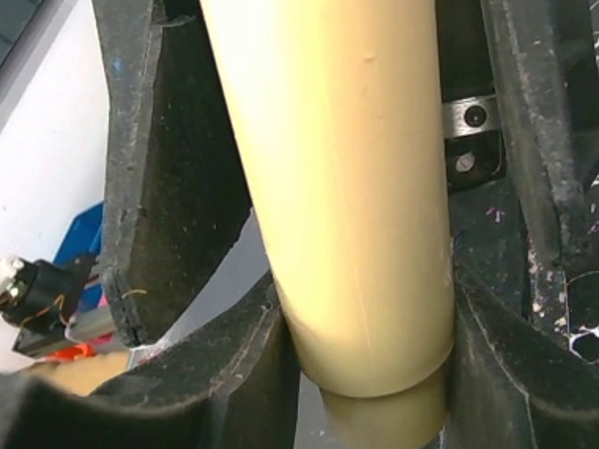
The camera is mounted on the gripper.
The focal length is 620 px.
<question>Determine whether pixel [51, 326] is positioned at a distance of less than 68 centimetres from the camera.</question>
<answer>no</answer>
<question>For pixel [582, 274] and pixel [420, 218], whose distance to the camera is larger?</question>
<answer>pixel [582, 274]</answer>
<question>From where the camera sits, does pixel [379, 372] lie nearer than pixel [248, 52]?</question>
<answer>no</answer>
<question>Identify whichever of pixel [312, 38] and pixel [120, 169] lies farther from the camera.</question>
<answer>pixel [120, 169]</answer>
